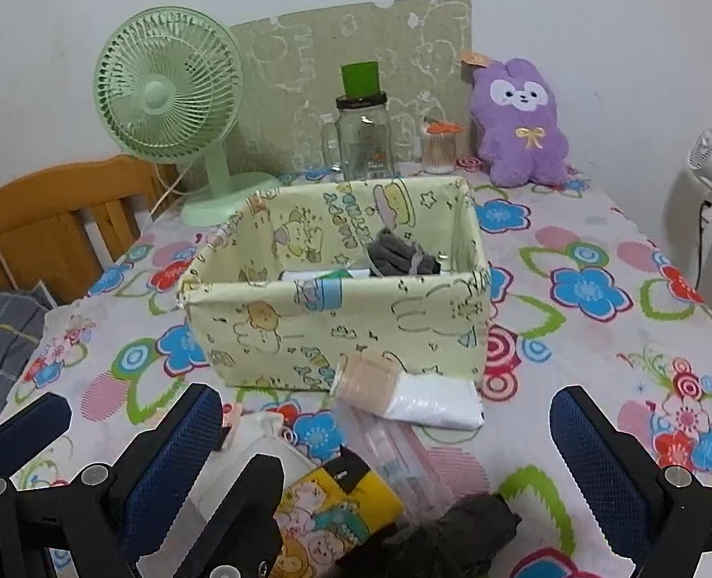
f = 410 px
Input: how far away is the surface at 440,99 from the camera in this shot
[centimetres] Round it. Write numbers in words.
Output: Sixty-two centimetres
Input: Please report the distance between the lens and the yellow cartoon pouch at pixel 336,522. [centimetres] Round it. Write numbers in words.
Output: Sixteen centimetres
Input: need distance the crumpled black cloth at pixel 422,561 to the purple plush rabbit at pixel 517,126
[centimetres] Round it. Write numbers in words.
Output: Fifty-four centimetres
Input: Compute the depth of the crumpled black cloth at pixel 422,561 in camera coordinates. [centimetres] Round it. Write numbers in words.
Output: Fifteen centimetres
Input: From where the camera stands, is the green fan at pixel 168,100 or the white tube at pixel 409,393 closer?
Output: The white tube
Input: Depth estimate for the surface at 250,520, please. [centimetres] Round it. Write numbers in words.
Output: Eight centimetres
